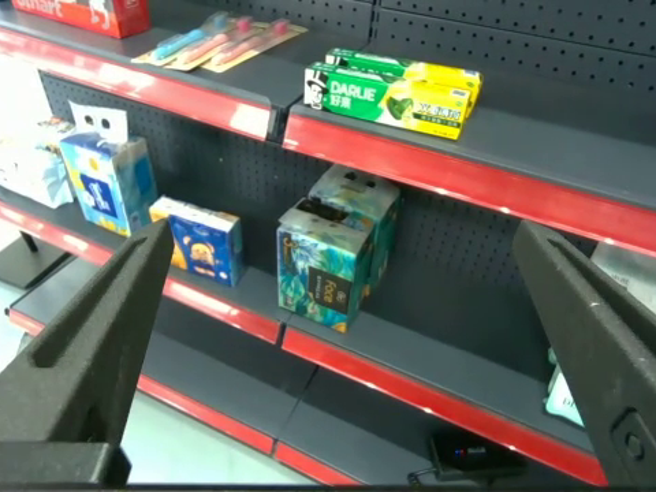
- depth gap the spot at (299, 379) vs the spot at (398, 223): 18.6 centimeters.
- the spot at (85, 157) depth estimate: 78.7 centimeters.
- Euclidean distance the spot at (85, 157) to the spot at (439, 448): 92.9 centimeters.
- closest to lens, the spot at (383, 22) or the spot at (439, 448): The spot at (383, 22).
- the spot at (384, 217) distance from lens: 74.0 centimeters.
